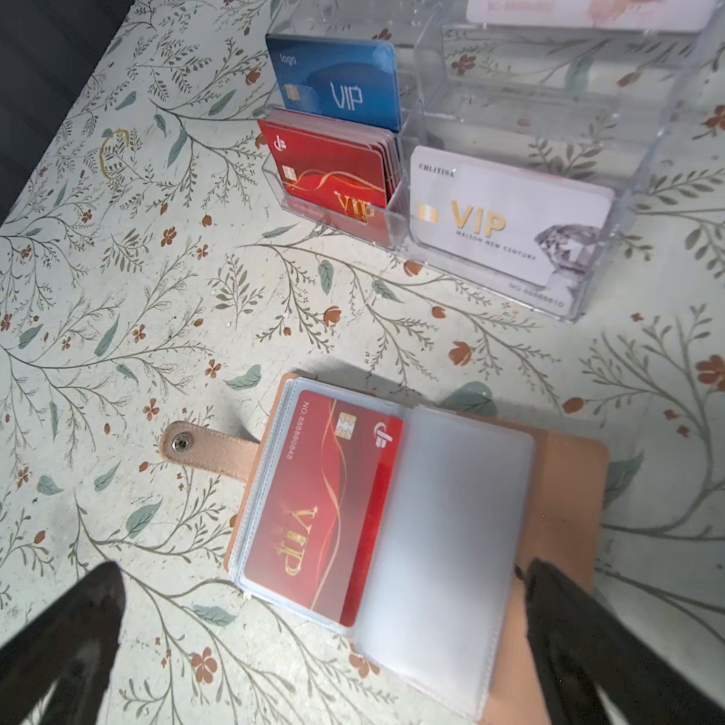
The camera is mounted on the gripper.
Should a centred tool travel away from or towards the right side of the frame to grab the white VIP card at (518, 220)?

Towards

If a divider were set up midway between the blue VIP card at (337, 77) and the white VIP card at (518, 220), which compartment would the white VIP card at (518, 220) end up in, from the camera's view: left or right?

Right

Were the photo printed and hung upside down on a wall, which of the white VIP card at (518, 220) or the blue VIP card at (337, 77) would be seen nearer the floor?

The blue VIP card

